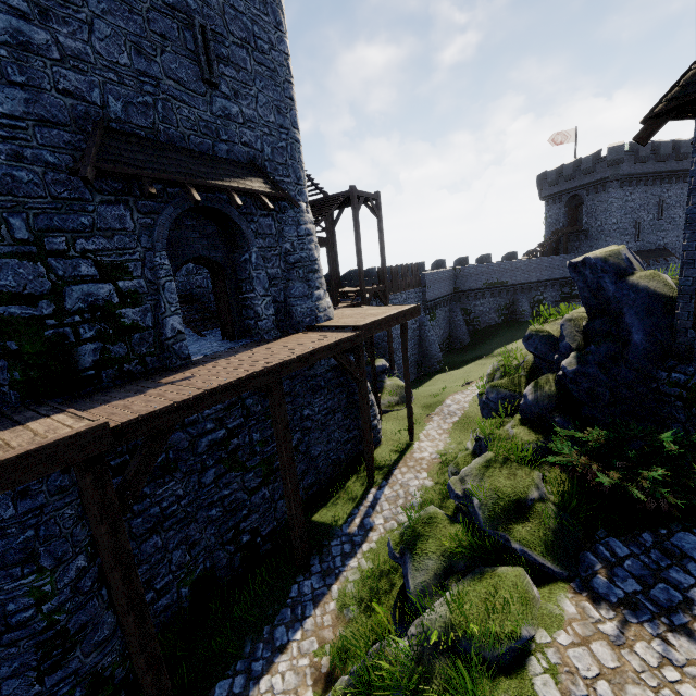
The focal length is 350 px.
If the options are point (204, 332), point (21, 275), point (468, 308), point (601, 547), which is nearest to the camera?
point (601, 547)

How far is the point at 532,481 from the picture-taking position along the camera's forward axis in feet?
24.5

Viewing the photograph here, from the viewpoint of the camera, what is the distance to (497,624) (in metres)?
5.18

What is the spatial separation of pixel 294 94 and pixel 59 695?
17125 millimetres

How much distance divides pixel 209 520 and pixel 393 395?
13.9 meters

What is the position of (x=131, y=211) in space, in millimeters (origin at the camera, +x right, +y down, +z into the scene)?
(-5177, -3257, 8305)

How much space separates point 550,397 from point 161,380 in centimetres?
989

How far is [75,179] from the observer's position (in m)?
7.40

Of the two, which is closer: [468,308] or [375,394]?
[375,394]

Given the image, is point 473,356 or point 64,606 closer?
point 64,606

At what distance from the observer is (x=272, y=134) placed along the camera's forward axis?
1188 cm

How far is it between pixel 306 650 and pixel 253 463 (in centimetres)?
472

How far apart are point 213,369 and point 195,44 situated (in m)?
8.88

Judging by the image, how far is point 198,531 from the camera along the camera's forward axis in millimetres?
8961

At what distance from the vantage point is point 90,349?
772cm

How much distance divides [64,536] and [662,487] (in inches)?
435

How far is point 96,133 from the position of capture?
293 inches

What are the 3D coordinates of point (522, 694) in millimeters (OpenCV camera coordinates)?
(2261, 4487, 4508)

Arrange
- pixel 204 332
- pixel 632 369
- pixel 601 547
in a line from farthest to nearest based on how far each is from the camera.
pixel 204 332, pixel 632 369, pixel 601 547

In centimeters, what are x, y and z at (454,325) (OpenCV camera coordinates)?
(1163, -244, 3816)

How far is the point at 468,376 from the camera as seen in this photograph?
2617 centimetres

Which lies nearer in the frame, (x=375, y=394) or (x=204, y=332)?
(x=204, y=332)

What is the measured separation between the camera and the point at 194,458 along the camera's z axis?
9.17 meters
